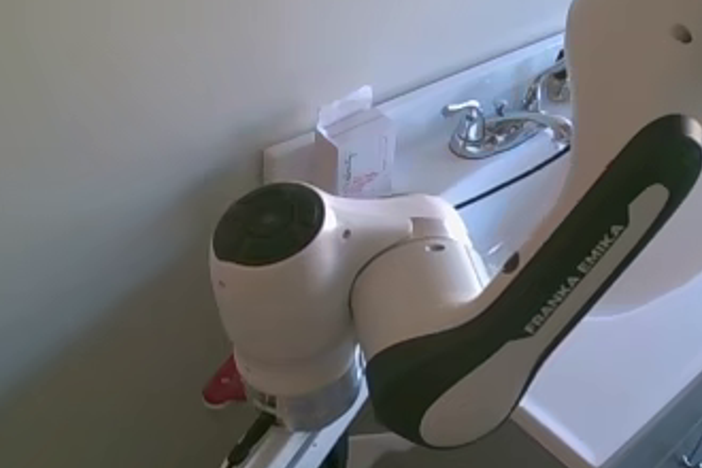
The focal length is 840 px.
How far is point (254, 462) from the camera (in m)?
0.598
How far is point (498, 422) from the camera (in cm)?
52.3
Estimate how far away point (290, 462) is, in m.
0.631
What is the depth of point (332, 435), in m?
0.680
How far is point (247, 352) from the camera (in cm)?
55.5
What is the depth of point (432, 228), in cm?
55.9
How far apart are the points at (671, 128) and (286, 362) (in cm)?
28.6
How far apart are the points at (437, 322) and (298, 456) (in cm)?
21.1
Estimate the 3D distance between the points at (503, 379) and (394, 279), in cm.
9.6
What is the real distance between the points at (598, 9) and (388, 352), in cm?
23.3
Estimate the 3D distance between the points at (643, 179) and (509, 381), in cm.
14.4
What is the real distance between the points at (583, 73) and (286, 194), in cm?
19.9
